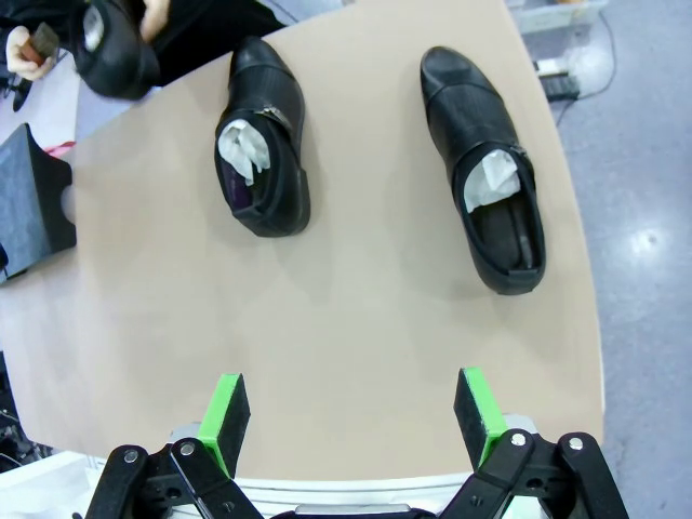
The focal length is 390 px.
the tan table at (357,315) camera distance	43.5 centimeters.
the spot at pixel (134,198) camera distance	53.9 centimeters.
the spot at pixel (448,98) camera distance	35.9 centimeters.
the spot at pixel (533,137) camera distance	37.6 centimeters.
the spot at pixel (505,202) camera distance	35.5 centimeters.
